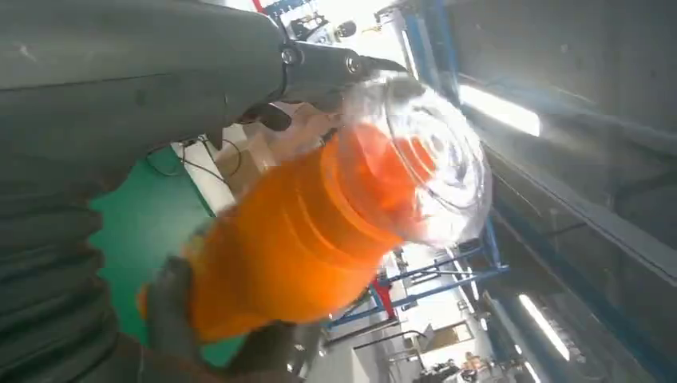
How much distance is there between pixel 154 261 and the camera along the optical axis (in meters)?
0.61

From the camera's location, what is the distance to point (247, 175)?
1.00 meters

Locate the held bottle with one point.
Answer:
(318, 232)

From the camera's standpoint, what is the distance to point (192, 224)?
783mm
